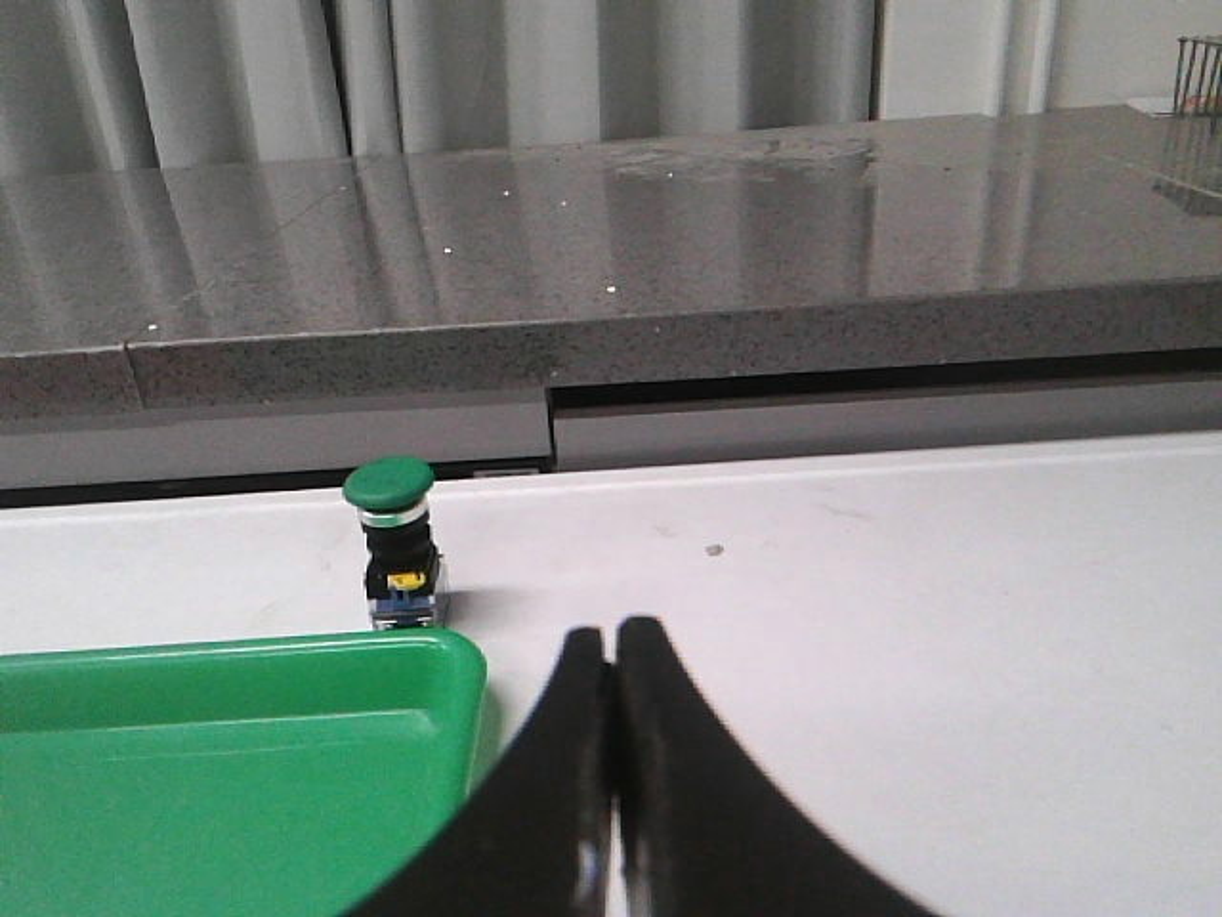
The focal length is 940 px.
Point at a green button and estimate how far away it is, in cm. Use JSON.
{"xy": [388, 486], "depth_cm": 39.7}
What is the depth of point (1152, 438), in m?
0.56
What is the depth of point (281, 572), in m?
0.49
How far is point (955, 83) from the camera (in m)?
1.07
